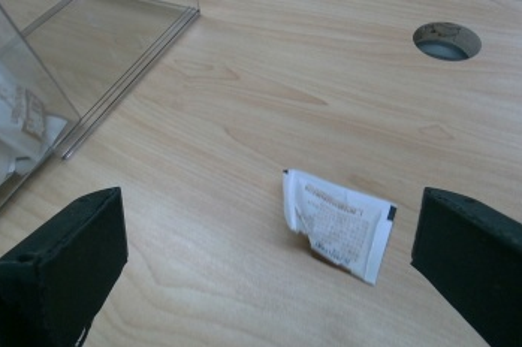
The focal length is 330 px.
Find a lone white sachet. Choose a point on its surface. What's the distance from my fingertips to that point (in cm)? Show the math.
Where the fingertips would meet: pixel (267, 204), depth ≈ 11.2 cm
Lone white sachet: pixel (337, 225), depth ≈ 17.7 cm
Forward = object depth - fingertip depth = 17.7 - 11.2 = 6.5 cm
Right of the fingertips ≈ 4.4 cm
Down from the fingertips ≈ 1.6 cm
Straight-line distance = √(forward² + right² + down²) = √(6.5² + 4.4² + 1.6²) = 8.0 cm
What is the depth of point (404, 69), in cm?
24.4
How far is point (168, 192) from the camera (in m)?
0.205
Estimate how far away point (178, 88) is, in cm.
25.4
